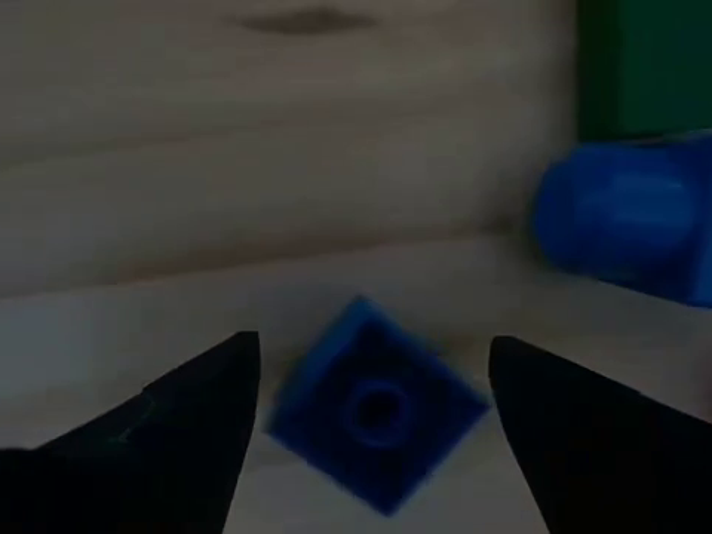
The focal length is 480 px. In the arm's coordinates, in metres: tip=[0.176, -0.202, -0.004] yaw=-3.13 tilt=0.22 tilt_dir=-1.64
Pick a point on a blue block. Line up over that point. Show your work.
Blue block: at (378, 408)
Going straight down, the gripper lands at: (381, 351)
Offset right in the image ≈ -0.002 m
Offset up in the image ≈ -0.007 m
Image right, in the arm's axes = (cos(yaw), sin(yaw)) = (cos(-3.13), sin(-3.13)) = (-1.000, -0.012)
Image up, in the arm's axes = (-sin(yaw), cos(yaw)) = (0.012, -1.000)
Move = offset right · image right + offset up · image up = -0.002 · (-1.000, -0.012) + (-0.007) · (0.012, -1.000) = (0.002, 0.007) m
Goal = tip + move = (0.176, -0.202) + (0.002, 0.007) = (0.178, -0.195) m
Length of the move = √(0.002² + 0.007²) = 0.007 m
Lined up before the move (within 0.02 m)? 0.007 < 0.02, so yes
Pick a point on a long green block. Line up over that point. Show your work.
Long green block: at (651, 42)
Going straight down, the gripper lands at: (381, 351)
Offset right in the image ≈ 0.053 m
Offset up in the image ≈ 0.065 m
Image right, in the arm's axes = (cos(yaw), sin(yaw)) = (cos(-3.13), sin(-3.13)) = (-1.000, -0.012)
Image up, in the arm's axes = (-sin(yaw), cos(yaw)) = (0.012, -1.000)
Move = offset right · image right + offset up · image up = 0.053 · (-1.000, -0.012) + 0.065 · (0.012, -1.000) = (-0.052, -0.066) m
Goal = tip + move = (0.176, -0.202) + (-0.052, -0.066) = (0.124, -0.268) m
Length of the move = √((-0.052)² + (-0.066)²) = 0.084 m
Lined up before the move (within 0.02 m)? 0.084 ≥ 0.02, so no
